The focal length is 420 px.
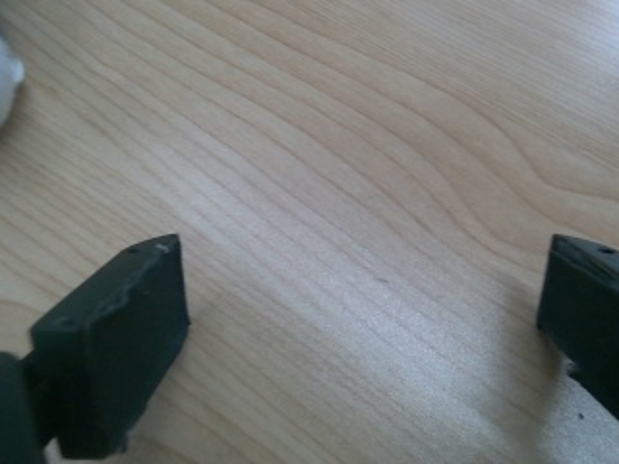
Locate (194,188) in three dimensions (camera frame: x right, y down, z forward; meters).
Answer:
(-0.033, -0.012, 0.122)

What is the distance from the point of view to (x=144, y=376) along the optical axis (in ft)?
0.237

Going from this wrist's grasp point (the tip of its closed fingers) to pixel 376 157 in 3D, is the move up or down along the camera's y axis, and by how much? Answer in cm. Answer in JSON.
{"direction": "up", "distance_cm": 2.9}

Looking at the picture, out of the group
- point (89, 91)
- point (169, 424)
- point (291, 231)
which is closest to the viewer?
point (169, 424)

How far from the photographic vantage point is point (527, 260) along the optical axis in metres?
0.107

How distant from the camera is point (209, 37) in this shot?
152mm

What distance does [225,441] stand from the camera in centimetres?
9.1

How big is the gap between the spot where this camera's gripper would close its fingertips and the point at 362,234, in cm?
0.6

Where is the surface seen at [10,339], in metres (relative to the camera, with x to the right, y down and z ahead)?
(-0.072, 0.026, 0.104)

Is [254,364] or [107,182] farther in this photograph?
[107,182]

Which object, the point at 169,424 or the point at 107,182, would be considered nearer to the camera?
the point at 169,424

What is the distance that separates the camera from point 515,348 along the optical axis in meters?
0.097

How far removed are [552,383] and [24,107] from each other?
173mm

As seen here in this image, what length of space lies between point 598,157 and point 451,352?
3.03 inches

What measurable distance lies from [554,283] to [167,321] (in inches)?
2.99

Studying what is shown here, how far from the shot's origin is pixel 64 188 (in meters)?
0.124

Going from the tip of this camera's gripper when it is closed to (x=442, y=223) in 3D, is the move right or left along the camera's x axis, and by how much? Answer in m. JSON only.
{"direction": "right", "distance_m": 0.023}

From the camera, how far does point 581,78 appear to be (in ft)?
0.447

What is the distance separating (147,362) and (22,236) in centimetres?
7.0

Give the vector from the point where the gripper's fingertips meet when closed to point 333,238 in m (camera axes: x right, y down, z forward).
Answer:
(-0.007, -0.005, 0.001)

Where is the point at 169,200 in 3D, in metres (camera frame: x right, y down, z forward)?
(-0.039, -0.009, 0.120)

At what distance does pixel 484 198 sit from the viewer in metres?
0.116

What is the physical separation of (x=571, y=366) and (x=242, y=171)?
0.323 feet

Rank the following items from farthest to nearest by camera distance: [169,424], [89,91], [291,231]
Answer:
[89,91] > [291,231] > [169,424]

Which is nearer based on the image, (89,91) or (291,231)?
(291,231)

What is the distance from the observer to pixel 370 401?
0.306 ft

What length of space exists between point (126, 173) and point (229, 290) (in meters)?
0.050
